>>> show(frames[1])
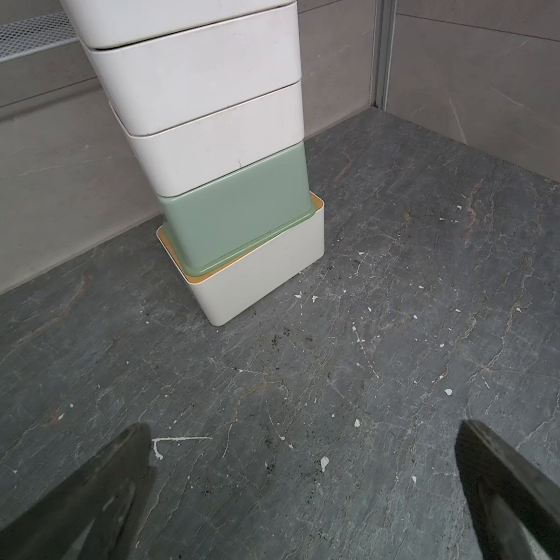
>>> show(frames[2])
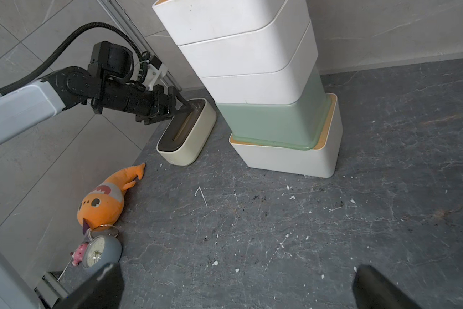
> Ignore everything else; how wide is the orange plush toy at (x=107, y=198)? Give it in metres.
0.091
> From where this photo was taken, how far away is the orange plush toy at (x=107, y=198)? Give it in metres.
0.650
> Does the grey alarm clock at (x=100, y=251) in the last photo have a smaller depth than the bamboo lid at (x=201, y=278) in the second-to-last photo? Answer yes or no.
no
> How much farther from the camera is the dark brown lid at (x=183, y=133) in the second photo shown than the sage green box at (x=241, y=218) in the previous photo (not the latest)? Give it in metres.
0.298
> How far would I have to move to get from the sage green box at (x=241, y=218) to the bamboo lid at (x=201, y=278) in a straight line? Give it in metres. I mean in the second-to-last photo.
0.083
